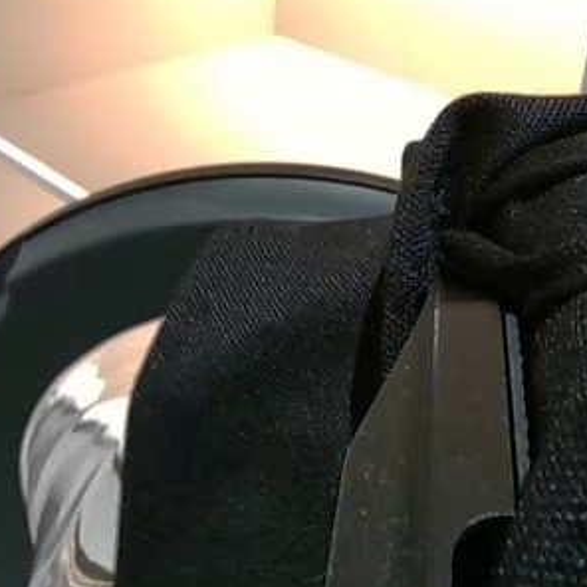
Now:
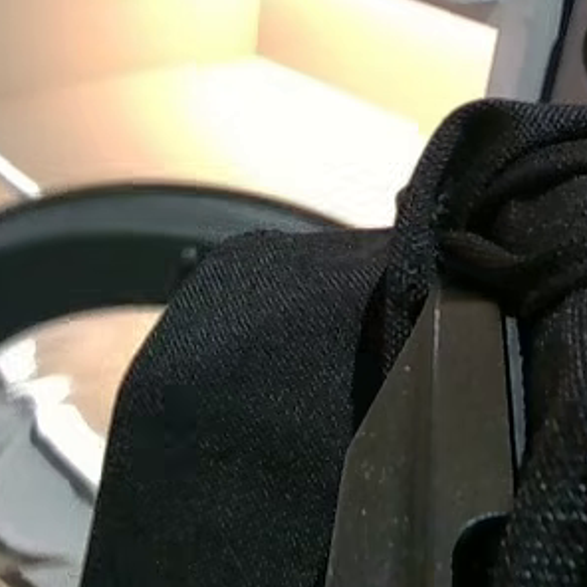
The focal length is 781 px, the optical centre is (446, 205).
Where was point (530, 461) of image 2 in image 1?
on the gripper
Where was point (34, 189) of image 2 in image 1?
[78, 190]
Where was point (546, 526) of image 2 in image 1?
on the gripper
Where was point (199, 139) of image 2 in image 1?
[231, 124]
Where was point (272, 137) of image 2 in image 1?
[306, 117]
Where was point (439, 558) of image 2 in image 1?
on the gripper
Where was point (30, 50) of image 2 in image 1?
[48, 44]
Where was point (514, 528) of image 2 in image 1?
on the gripper
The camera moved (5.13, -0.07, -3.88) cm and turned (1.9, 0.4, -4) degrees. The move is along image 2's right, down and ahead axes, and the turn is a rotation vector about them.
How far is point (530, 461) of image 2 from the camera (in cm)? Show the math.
Same point in image 1: it moves with the camera, so can't triangulate
Estimated depth ≈ 7.7 cm
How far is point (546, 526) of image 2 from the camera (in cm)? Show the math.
Same point in image 1: it moves with the camera, so can't triangulate
Estimated depth ≈ 7.0 cm
